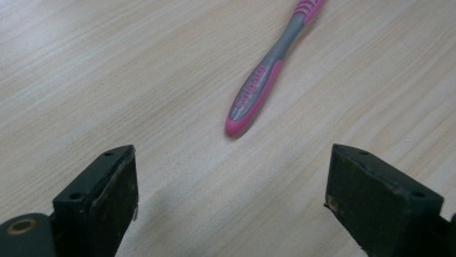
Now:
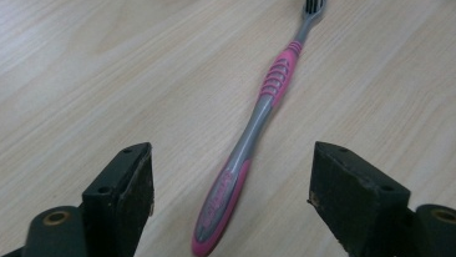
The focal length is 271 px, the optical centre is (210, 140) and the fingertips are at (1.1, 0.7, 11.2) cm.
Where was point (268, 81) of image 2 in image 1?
[302, 3]
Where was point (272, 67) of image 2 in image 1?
out of view
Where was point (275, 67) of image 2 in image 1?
out of view
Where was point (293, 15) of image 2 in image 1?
out of view
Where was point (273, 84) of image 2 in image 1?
[306, 5]
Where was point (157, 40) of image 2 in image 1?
out of view
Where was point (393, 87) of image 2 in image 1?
[417, 22]
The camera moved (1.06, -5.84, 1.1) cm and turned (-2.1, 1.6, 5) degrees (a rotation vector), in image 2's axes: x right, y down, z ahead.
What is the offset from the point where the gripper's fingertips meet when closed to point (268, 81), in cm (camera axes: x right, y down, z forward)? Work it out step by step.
Match in image 1: (302, 3)
Lens distortion: small
Without the rotation = (302, 3) rotated by (2.1, -1.6, -5) degrees = (283, -16)
Shift in y = -16 - 81 = -97 px
Pixels from centre = -16 - 140 = -156 px
Depth = (focal length × move down - pixels from centre × move ahead) / shift = (271 × (-5.84) - (-156) × 1.1) / (-97) = (-1582.64 - (-171.6)) / (-97) = -1411.04 / (-97) = 14.5 cm
Right of the camera = (x - centre x) × depth / focal length = (268 - 210) × 14.5 / 271 = 3.1 cm
Down from the camera = (y - centre y) × depth / focal length = (81 - 140) × 14.5 / 271 = -3.2 cm
From the fingertips = (right, down, depth) - fingertips = (3.1, -3.2, 14.5) - (1.1, 0.7, 11.2) = (2.0, -3.9, 3.3) cm
If I closed now, would that point be between the fingertips? no
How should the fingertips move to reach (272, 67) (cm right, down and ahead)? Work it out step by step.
Match in image 1: out of view, so can't triangulate
Depth ≈ 14.9 cm
Right of the camera = (x - centre x) × depth / focal length = (272 - 210) × 14.9 / 271 = 3.4 cm
Down from the camera = (y - centre y) × depth / focal length = (67 - 140) × 14.9 / 271 = -4.0 cm
From the fingertips = (right, down, depth) - fingertips = (3.4, -4.0, 14.9) - (1.1, 0.7, 11.2) = (2.3, -4.7, 3.7) cm
If I closed now, would that point be between the fingertips? no
